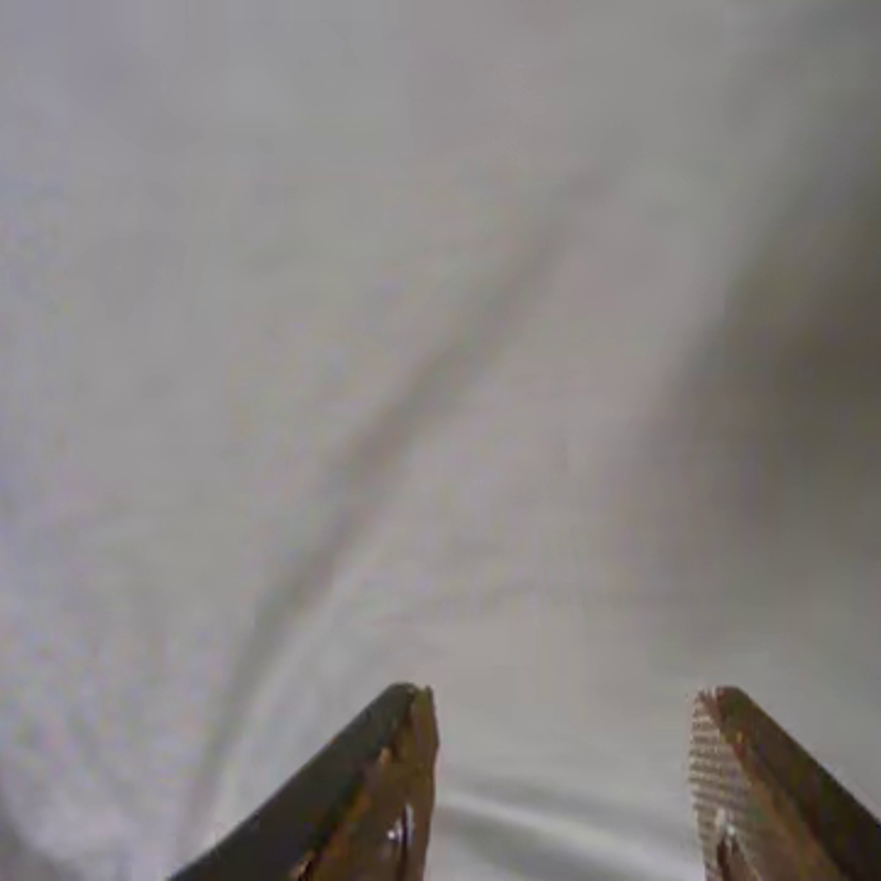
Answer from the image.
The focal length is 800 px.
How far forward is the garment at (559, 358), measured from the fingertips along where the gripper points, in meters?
0.118
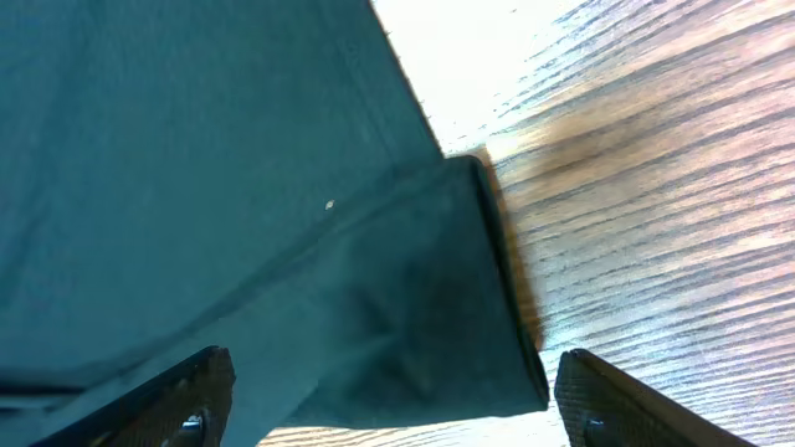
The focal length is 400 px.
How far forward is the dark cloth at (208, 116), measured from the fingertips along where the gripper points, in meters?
0.101
